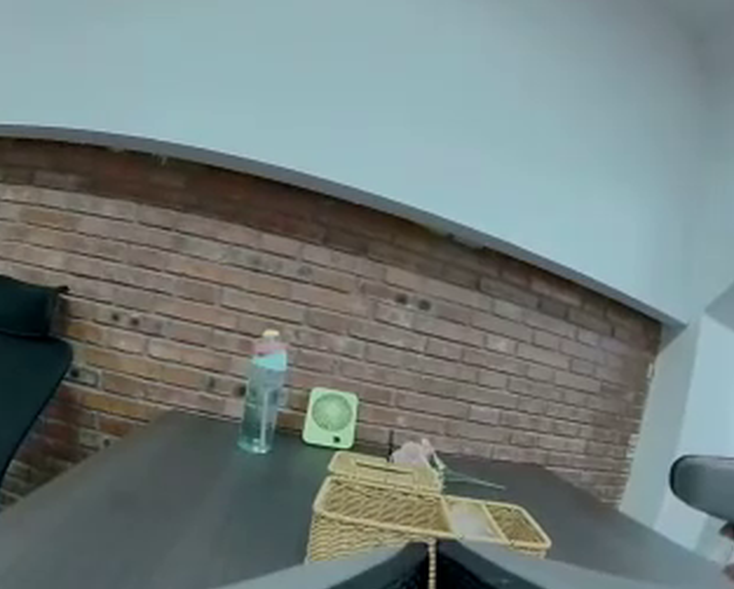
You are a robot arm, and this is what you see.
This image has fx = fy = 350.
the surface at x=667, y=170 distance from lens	1149 mm
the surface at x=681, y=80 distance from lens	1265 mm
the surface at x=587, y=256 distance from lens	1031 mm
